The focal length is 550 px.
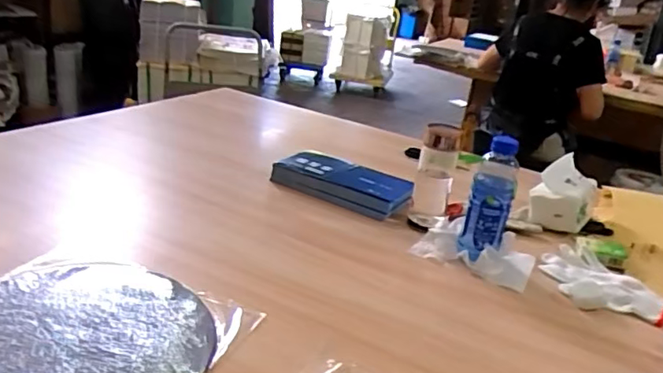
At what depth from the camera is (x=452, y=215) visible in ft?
3.375

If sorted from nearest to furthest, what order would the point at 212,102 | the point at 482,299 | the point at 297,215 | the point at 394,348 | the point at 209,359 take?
the point at 209,359
the point at 394,348
the point at 482,299
the point at 297,215
the point at 212,102

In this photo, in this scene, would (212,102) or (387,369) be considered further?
(212,102)

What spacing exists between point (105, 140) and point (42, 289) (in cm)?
59.5

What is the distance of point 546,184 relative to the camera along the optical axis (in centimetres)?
108.0

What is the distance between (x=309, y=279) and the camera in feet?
2.606

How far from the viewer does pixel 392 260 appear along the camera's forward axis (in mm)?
891

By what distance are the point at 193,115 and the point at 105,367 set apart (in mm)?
929

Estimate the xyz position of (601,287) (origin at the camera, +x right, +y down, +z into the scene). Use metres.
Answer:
(0.416, 0.156, 0.854)

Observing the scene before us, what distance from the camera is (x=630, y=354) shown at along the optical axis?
2.380 ft

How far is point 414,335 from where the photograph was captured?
0.719m

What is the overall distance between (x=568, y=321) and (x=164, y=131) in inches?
36.35

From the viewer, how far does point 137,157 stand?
3.815 ft

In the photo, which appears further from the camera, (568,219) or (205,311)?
(568,219)

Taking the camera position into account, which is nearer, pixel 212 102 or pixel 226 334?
pixel 226 334

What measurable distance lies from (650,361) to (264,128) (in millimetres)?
993

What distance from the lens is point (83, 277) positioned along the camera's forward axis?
733 millimetres

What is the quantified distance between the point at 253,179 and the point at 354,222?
247 millimetres

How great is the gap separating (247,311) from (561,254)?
0.553 m

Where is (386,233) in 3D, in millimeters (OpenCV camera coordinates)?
(96, 82, 972)

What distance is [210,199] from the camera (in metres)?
0.981

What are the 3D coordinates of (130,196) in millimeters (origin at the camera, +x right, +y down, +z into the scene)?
(-362, 18, 997)

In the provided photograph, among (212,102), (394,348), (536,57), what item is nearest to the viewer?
(394,348)
